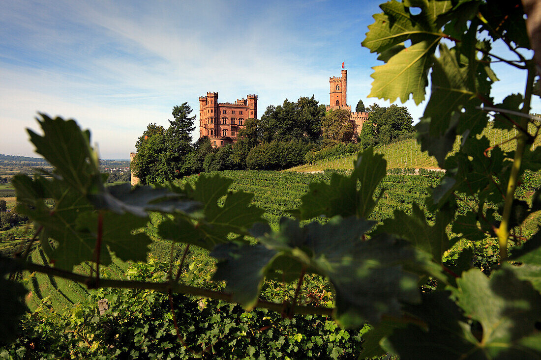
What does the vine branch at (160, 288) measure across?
approximately 7 millimetres
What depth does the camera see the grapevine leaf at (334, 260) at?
approximately 316 millimetres
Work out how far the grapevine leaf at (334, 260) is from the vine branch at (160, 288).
approximately 161 millimetres
